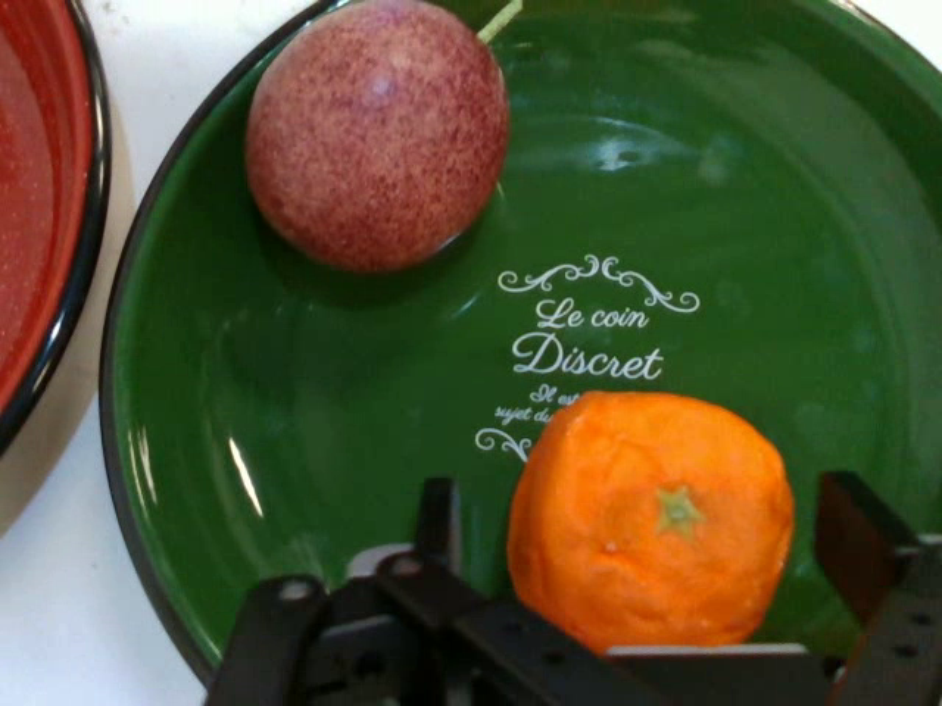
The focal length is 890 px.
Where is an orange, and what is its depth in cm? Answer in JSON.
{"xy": [651, 516], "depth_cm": 17.6}
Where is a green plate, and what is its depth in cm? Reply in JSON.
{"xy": [766, 193], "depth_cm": 24.3}
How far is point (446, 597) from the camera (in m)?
0.122
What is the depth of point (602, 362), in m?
0.235
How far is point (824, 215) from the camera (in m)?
0.239
